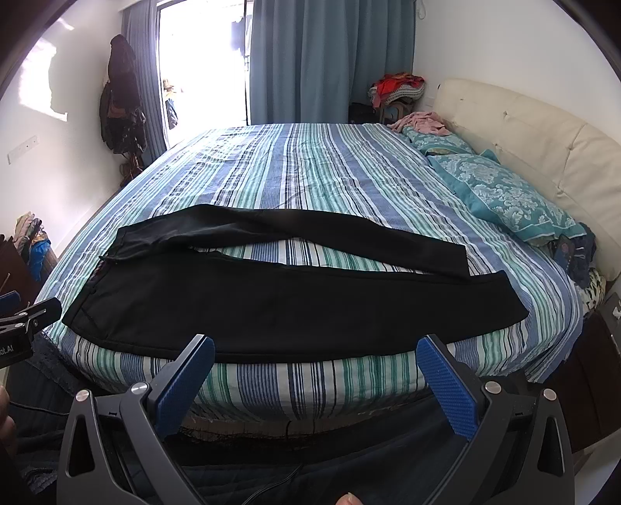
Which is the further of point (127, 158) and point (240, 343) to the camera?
point (127, 158)

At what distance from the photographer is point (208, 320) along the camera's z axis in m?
0.32

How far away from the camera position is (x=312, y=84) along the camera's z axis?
5.804ft

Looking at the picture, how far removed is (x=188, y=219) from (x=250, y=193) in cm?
19.9

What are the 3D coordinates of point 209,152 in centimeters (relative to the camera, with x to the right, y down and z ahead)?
(-50.3, -56.0, 99.2)

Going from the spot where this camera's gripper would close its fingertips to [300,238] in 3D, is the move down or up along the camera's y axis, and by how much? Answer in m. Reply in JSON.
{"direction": "up", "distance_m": 0.096}

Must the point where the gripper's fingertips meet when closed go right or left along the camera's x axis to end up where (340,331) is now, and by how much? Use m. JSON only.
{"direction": "right", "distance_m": 0.036}

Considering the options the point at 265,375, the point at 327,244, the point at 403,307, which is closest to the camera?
the point at 265,375

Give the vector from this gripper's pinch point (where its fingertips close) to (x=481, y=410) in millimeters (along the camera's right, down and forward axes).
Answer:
(57, 13, -74)

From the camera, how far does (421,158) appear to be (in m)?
0.95

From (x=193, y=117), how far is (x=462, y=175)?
3245 mm

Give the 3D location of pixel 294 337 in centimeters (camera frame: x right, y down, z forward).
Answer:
(-2.5, 9.3, 30.9)

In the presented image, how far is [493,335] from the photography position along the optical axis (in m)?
0.32

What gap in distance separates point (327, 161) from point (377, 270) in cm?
63.4

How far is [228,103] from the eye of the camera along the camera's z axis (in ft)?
7.71

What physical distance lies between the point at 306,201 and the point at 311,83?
1.93 metres

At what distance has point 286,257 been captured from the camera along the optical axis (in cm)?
44.0

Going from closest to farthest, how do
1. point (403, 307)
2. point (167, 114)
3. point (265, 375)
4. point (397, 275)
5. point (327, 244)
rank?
point (265, 375) → point (403, 307) → point (397, 275) → point (327, 244) → point (167, 114)

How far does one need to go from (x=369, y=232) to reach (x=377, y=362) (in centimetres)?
27.5

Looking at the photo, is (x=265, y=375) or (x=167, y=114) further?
(x=167, y=114)

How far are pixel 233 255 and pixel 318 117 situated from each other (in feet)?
6.90

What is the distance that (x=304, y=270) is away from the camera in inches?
15.84

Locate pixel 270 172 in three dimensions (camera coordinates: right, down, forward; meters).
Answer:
(-0.147, -0.327, 0.775)

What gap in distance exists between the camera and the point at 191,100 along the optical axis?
7.494ft

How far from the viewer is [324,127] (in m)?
1.38

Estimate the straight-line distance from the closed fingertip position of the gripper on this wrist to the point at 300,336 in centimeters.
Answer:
19.1

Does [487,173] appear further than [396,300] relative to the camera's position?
Yes
